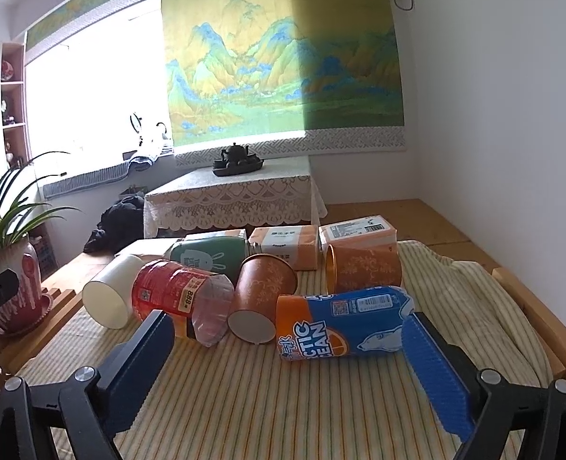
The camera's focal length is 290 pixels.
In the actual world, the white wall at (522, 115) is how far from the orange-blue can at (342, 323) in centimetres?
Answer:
They're about 96.9 cm apart.
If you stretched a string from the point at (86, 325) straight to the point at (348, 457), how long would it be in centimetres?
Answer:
37.3 cm or so.
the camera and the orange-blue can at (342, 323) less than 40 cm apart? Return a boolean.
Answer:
True
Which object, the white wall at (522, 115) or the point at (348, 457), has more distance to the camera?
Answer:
The white wall at (522, 115).
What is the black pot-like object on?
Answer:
It is on a small table covered with a white lace cloth.
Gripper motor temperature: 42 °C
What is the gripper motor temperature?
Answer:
The gripper motor temperature is 42 °C.
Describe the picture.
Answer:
Two dark gripper fingers reach toward a group of colourful cans and packs on a striped cloth, with a lace-covered table and a window behind them.
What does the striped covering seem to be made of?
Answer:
Fabric
